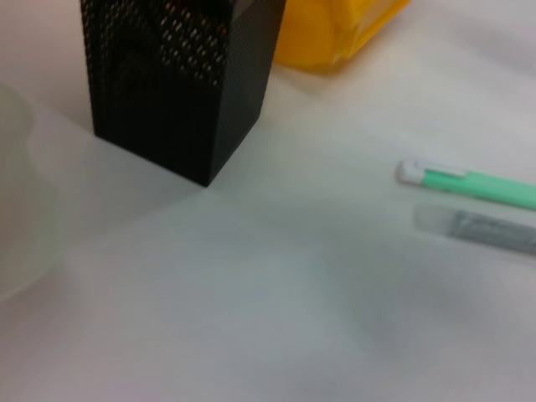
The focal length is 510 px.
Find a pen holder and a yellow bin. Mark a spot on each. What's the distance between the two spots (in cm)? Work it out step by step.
Pen holder: at (179, 67), depth: about 22.5 cm
Yellow bin: at (322, 31), depth: about 31.4 cm
Difference across the image: about 8.6 cm
Depth difference = 31.4 - 22.5 = 8.9 cm
Straight-line distance = sqrt(difference across the image^2 + depth difference^2) = sqrt(8.6^2 + 8.9^2) = 12.4 cm
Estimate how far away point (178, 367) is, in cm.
21.5
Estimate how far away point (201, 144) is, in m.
0.25
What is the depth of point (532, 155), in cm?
34.3
